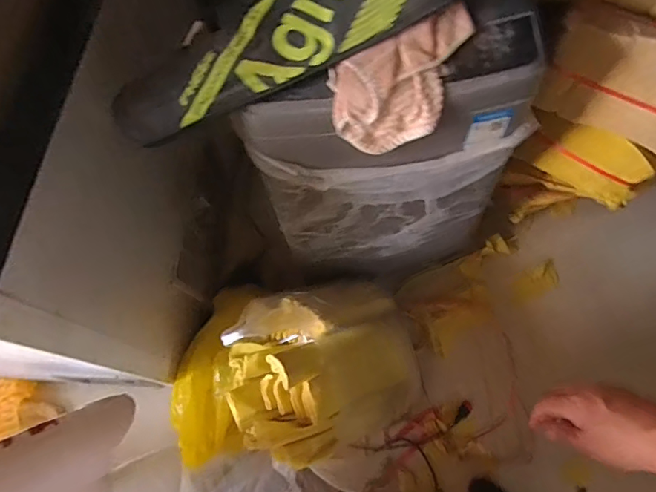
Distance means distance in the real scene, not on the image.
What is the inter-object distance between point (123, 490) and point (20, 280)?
13.08 inches

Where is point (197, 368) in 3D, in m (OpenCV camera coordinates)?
(-0.288, 0.274, 1.138)

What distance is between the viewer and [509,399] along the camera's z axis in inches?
50.27

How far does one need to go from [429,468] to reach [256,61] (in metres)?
1.06

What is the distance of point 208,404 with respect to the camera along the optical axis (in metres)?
1.14

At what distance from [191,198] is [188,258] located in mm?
150

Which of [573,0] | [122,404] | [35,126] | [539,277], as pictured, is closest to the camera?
[122,404]

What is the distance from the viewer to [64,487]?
61.0 cm

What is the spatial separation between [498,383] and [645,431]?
920mm

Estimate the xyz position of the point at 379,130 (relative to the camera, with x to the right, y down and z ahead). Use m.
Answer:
(0.079, -0.173, 0.725)

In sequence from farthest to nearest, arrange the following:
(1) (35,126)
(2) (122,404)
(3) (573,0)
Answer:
(3) (573,0) > (1) (35,126) > (2) (122,404)

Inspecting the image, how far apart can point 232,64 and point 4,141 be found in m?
0.31

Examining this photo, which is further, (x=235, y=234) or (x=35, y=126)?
(x=235, y=234)

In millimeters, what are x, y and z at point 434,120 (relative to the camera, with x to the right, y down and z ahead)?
(156, -182, 693)

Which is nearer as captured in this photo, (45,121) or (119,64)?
(45,121)

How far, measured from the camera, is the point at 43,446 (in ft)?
1.83

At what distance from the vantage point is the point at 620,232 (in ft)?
5.20

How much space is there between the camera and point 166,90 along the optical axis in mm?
668

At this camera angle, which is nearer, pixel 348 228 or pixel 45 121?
pixel 45 121

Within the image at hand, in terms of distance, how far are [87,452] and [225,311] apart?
707 millimetres

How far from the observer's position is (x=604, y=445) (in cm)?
44.0

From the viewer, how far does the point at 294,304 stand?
3.442 ft

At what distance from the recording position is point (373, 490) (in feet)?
3.99
